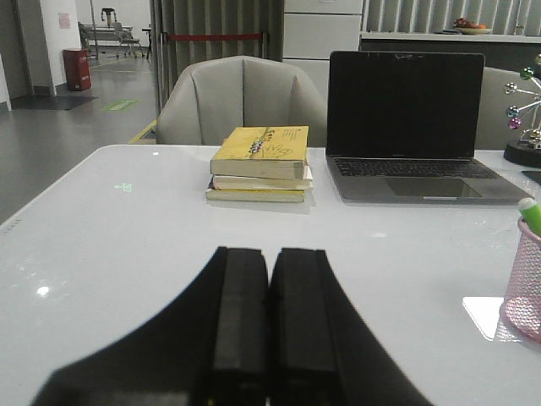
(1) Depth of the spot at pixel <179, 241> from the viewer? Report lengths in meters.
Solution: About 0.530 m.
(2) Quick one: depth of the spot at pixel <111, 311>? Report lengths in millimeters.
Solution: I'd say 403 mm.
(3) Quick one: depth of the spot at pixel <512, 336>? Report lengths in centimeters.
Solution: About 37.9 cm from the camera.
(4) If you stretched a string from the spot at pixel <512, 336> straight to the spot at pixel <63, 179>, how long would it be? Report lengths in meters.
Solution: Approximately 0.676 m.
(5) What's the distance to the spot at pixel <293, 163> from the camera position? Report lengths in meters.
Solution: Close to 0.625 m.
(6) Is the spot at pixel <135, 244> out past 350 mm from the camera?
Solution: Yes
